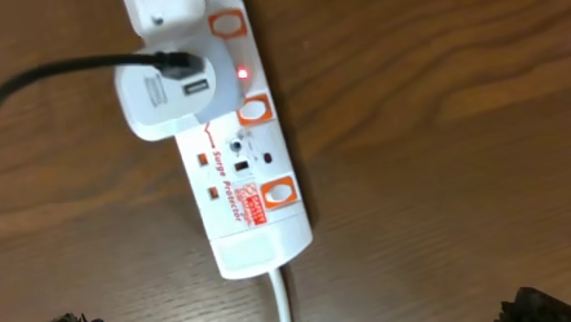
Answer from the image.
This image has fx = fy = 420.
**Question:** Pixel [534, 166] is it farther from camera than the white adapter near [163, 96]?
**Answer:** Yes

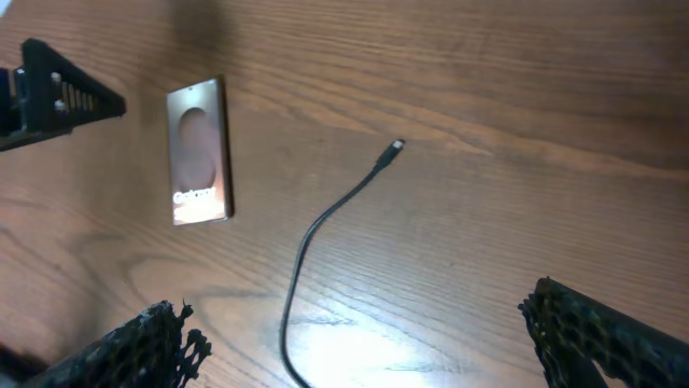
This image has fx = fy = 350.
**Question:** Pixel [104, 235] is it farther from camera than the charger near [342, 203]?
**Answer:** Yes

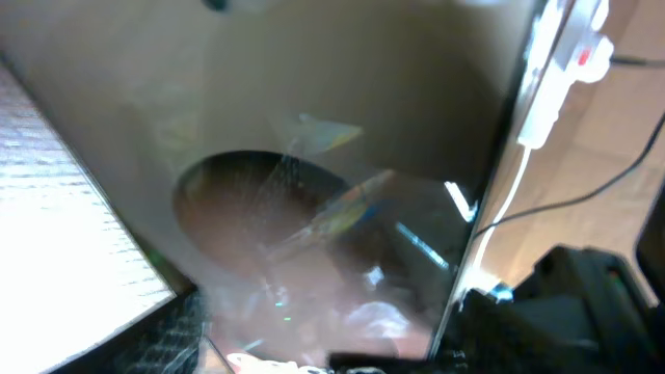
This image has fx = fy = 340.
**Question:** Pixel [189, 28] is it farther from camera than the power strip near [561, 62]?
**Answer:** No

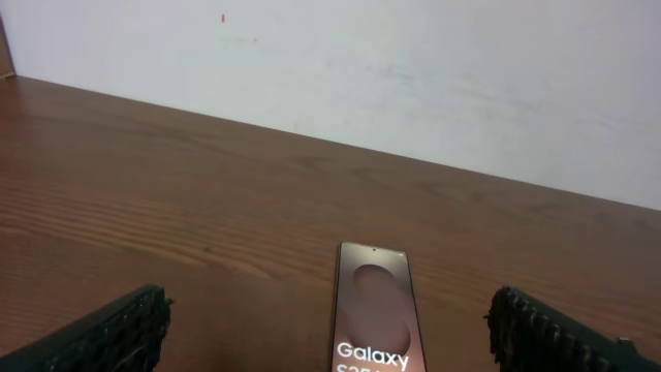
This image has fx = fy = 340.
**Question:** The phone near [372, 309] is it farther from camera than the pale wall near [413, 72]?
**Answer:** No

